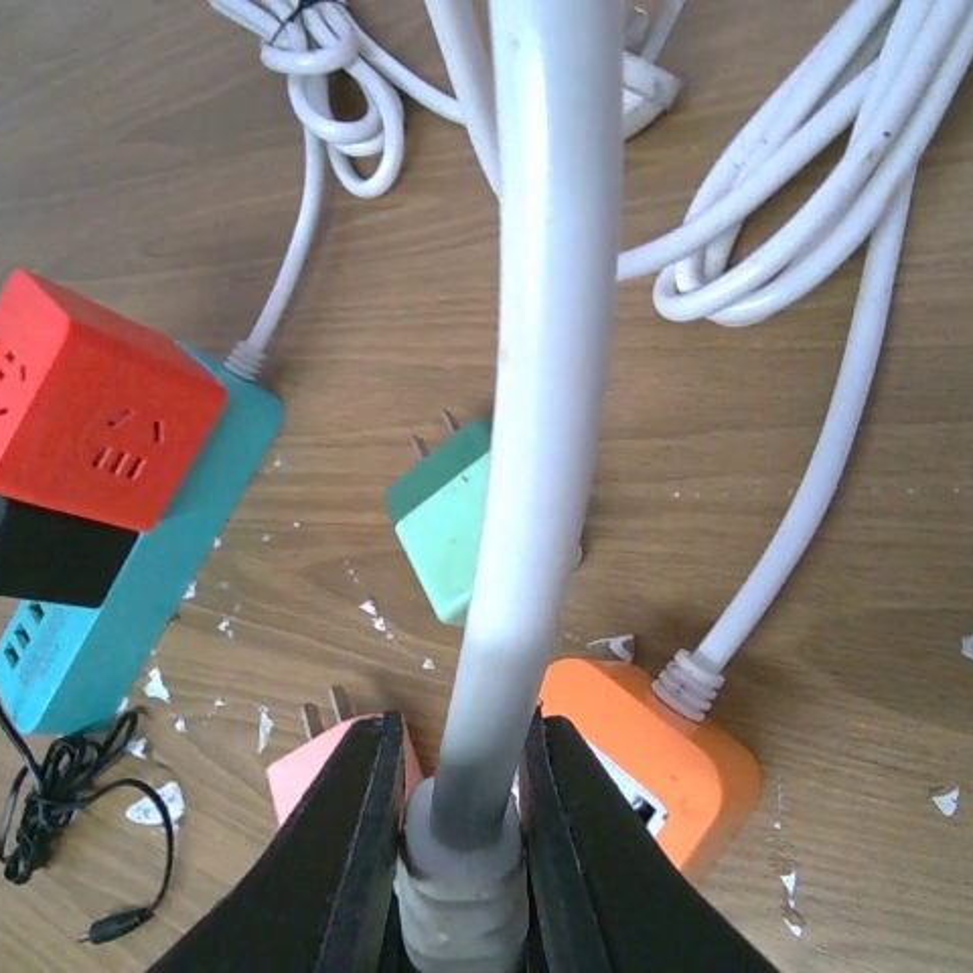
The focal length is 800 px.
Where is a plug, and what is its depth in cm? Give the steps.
Pixel: (692, 781)
Endpoints: (582, 659), (734, 833)
Size in pixels = √((734 - 582)² + (833 - 659)²) = 231 px
Actual size ≈ 4.8 cm
Distance = focal length × actual size / size in pixels = 800 × 4.8 / 231 = 16.6 cm
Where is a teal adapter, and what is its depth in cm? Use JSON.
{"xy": [65, 659], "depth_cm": 29.5}
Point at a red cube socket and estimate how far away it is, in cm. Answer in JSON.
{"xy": [80, 414], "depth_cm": 24.0}
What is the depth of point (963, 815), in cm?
16.0
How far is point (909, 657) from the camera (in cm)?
17.2
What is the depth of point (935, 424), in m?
0.179
